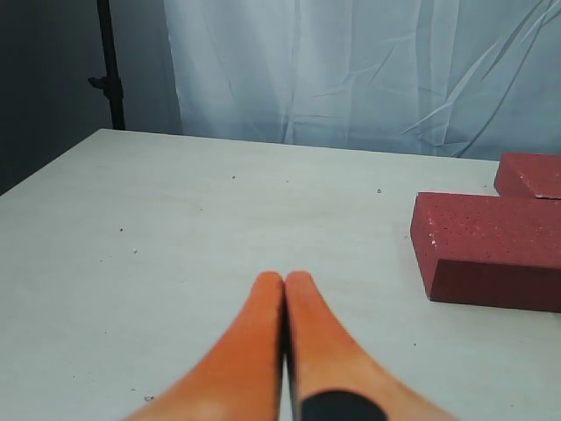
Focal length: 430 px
Comparing the spot at 332,363 and the spot at 281,33, the smaller distance from the camera belongs to the spot at 332,363.
The estimated depth of the spot at 513,345 from the camera is 35.1 cm.
The spot at 320,316 lies at roughly 9.0 cm from the camera.
Of the spot at 302,334 and the spot at 332,242, the one farther from the camera is the spot at 332,242.
The camera depth at the spot at 304,267 is 43.1 cm.
